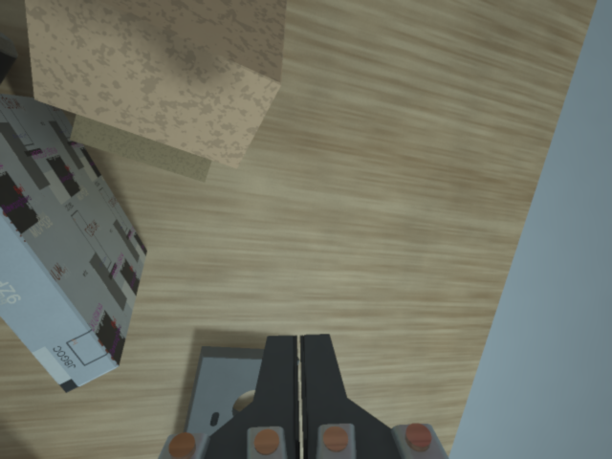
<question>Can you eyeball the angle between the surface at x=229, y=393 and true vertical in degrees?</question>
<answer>90 degrees</answer>
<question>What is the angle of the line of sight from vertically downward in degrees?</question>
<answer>24 degrees</answer>
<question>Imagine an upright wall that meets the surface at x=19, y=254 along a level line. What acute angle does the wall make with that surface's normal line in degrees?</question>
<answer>0 degrees</answer>
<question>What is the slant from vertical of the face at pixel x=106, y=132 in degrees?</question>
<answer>90 degrees</answer>
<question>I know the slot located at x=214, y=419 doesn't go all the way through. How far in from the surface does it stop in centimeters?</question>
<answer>0.5 cm</answer>
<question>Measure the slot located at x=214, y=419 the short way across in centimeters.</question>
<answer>0.5 cm</answer>
